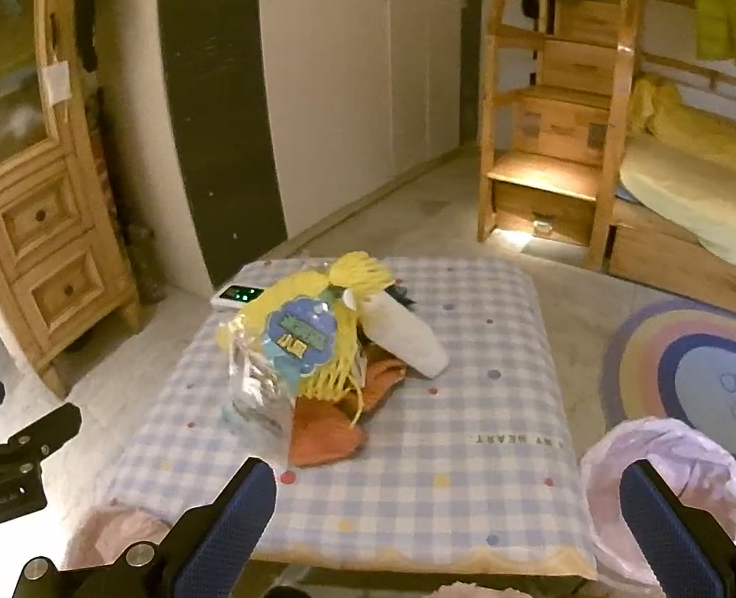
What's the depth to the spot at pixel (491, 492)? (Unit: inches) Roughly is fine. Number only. 13
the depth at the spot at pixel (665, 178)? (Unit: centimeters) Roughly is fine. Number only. 112
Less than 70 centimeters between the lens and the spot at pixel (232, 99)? No.
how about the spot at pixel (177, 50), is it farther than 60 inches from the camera No.
